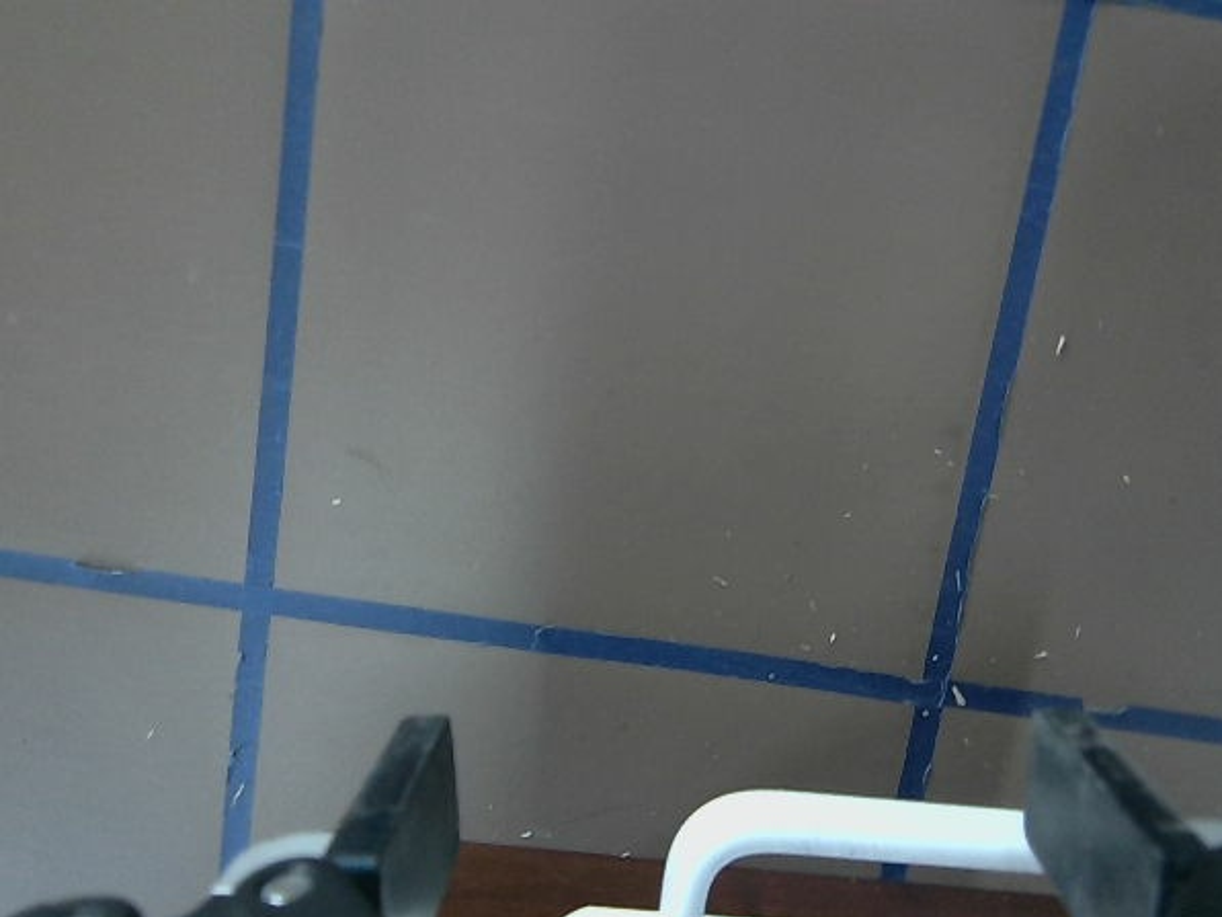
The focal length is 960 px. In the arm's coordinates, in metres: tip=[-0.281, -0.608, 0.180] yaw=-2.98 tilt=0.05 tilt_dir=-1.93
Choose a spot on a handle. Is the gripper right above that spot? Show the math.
Handle: pixel (753, 821)
Going straight down, the gripper lands at: (704, 521)
Gap right in the picture ≈ 0.004 m
Gap up in the picture ≈ -0.032 m
Picture right, in the arm's axes = (cos(yaw), sin(yaw)) = (cos(-2.98), sin(-2.98)) = (-0.987, -0.161)
Picture up, in the arm's axes = (-sin(yaw), cos(yaw)) = (0.161, -0.987)
Move = gap right × picture right + gap up × picture up = 0.004 × (-0.987, -0.161) + (-0.032) × (0.161, -0.987) = (-0.009, 0.031) m
New position = tip + move = (-0.281, -0.608) + (-0.009, 0.031) = (-0.290, -0.577) m
Length of the move = √((-0.009)² + 0.031²) = 0.032 m
Lined up (within 0.02 m)? 0.032 ≥ 0.02, so no
